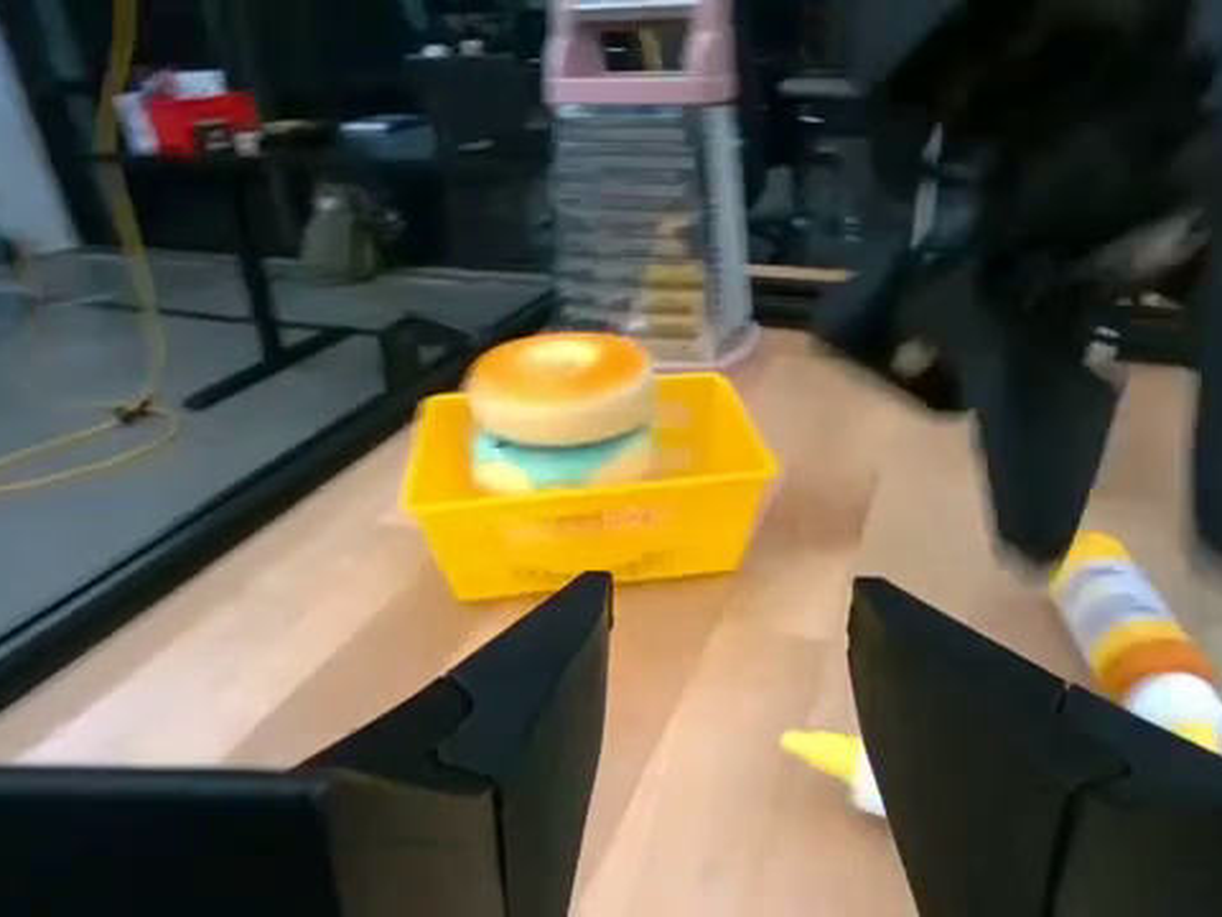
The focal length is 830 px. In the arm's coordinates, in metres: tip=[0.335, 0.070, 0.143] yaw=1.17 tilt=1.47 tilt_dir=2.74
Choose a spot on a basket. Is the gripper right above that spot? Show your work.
Basket: pixel (591, 531)
Where the gripper would land: below the image
Offset right in the image: about -0.036 m
Offset up in the image: about 0.205 m
Image right, in the arm's axes = (cos(yaw), sin(yaw)) = (cos(1.17), sin(1.17)) = (0.390, 0.921)
Image up, in the arm's axes = (-sin(yaw), cos(yaw)) = (-0.921, 0.390)
Move = offset right * image right + offset up * image up = -0.036 * (0.390, 0.921) + 0.205 * (-0.921, 0.390) = (-0.203, 0.047) m
Target = tip + move = (0.335, 0.070) + (-0.203, 0.047) = (0.132, 0.117) m
Distance to move = sqrt((-0.203)^2 + 0.047^2) = 0.208 m
Lined up (within 0.02 m)? 0.208 >= 0.02, so no
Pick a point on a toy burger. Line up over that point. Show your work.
Toy burger: pixel (561, 401)
Where the gripper would land: below the image
Offset right in the image: about -0.046 m
Offset up in the image: about 0.222 m
Image right, in the arm's axes = (cos(yaw), sin(yaw)) = (cos(1.17), sin(1.17)) = (0.390, 0.921)
Image up, in the arm's axes = (-sin(yaw), cos(yaw)) = (-0.921, 0.390)
Move = offset right * image right + offset up * image up = -0.046 * (0.390, 0.921) + 0.222 * (-0.921, 0.390) = (-0.222, 0.044) m
Target = tip + move = (0.335, 0.070) + (-0.222, 0.044) = (0.113, 0.114) m
Distance to move = sqrt((-0.222)^2 + 0.044^2) = 0.226 m
Lined up before the move (within 0.02 m)? 0.226 >= 0.02, so no
